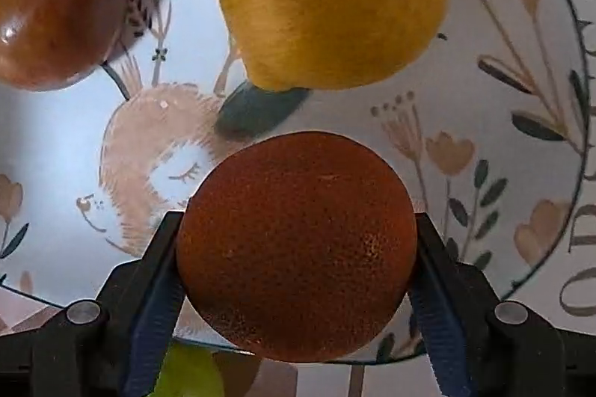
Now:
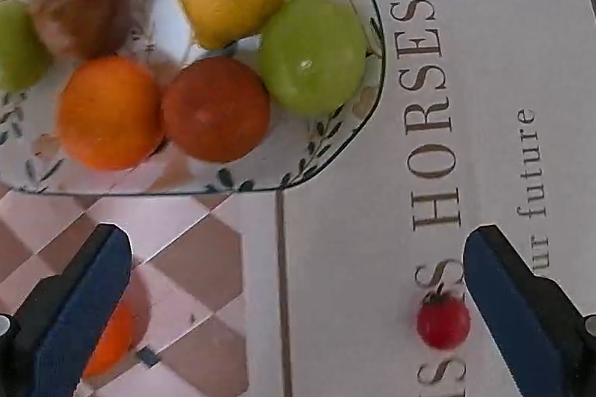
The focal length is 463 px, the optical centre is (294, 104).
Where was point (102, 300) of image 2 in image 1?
on the gripper
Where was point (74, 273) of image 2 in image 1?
on the gripper
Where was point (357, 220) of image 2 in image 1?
hidden
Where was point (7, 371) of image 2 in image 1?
on the gripper
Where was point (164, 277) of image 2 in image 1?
out of view
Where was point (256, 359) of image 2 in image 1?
out of view
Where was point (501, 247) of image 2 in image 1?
on the gripper
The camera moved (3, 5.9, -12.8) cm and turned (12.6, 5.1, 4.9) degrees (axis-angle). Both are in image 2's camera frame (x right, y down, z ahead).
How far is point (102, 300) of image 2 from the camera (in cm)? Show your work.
Match in image 1: it moves with the camera, so can't triangulate
Estimated depth ≈ 9.4 cm
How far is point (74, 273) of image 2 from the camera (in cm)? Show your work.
Match in image 1: it moves with the camera, so can't triangulate
Estimated depth ≈ 8.9 cm
